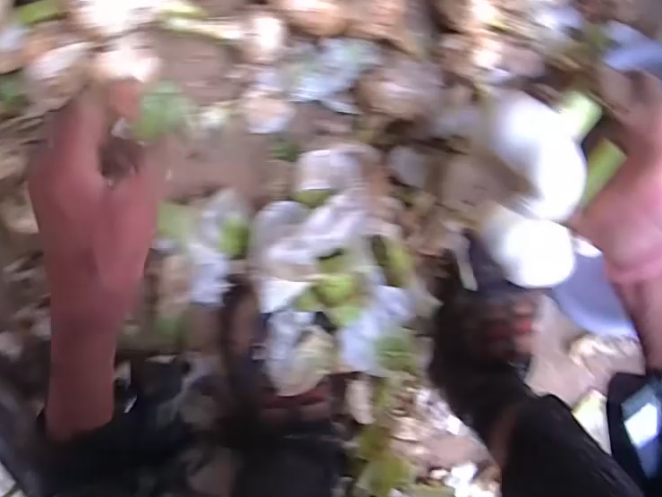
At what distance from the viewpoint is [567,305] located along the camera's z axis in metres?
0.426

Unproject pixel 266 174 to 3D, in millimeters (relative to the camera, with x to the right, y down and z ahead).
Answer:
(-51, -58, 428)

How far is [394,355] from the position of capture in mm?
462

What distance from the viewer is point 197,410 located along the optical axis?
1.625ft

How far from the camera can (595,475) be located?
25.7 cm

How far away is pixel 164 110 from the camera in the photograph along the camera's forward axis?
15.95 inches

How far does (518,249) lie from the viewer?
295 mm

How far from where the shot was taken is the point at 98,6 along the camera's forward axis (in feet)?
0.917

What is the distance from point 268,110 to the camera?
16.10 inches

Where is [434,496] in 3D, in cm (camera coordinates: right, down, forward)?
(12.3, 26.3, 54.4)

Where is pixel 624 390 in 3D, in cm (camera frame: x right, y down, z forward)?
(17.0, 8.0, 27.1)

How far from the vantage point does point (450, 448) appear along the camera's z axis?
1.896ft
